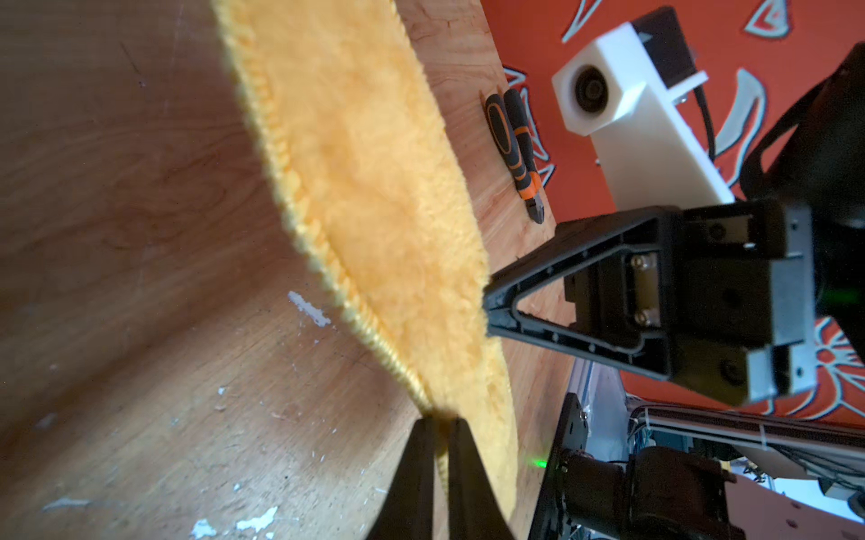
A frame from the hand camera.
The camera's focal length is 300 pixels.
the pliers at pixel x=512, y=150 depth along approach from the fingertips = 12 inches
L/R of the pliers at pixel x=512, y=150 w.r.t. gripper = Right
